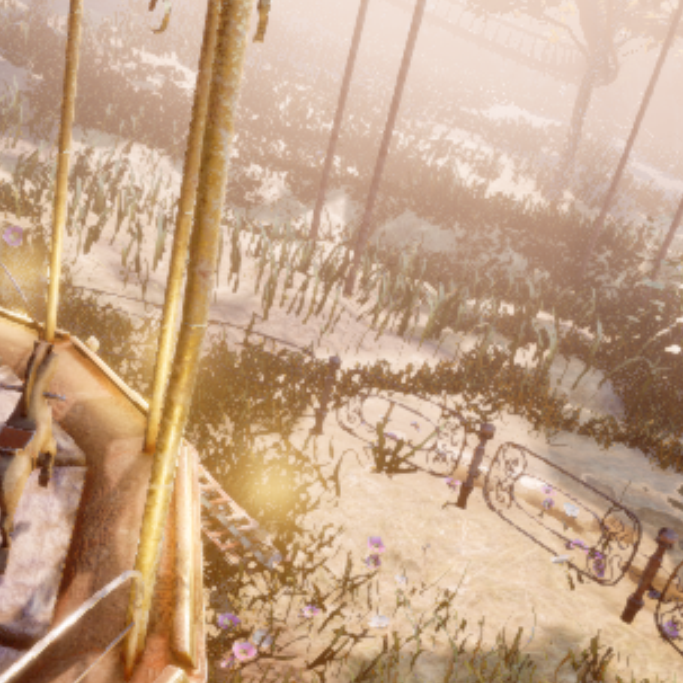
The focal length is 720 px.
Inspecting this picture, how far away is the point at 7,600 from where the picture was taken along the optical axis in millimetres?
3265

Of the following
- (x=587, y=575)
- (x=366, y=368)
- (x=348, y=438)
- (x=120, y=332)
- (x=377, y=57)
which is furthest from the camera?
(x=377, y=57)

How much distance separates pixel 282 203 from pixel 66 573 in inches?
772

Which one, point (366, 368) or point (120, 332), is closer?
point (120, 332)

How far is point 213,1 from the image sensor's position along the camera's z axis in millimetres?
3938

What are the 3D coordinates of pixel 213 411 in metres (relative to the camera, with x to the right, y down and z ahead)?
(-1.59, 0.87, 8.56)

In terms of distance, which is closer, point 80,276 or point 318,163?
point 80,276

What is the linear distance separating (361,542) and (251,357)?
4.20 m

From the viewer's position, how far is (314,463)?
8.14m

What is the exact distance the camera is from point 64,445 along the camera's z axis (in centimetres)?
472

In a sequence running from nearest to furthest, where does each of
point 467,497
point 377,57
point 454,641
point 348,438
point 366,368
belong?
point 454,641 < point 467,497 < point 348,438 < point 366,368 < point 377,57

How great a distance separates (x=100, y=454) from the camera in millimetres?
4766

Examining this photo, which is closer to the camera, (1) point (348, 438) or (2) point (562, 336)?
(1) point (348, 438)

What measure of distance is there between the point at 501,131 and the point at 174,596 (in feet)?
137

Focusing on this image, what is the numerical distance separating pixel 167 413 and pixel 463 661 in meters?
4.30

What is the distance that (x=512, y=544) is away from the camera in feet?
24.9

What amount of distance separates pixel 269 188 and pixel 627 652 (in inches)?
712

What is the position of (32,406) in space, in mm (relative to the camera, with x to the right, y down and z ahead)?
(-1657, 356, 3662)

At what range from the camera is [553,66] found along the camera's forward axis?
159 feet

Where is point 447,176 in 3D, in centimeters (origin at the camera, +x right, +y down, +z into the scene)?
(402, -642, 3006)

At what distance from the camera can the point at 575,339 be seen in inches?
610

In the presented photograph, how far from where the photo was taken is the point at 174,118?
82.6 ft

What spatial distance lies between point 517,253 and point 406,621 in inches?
714
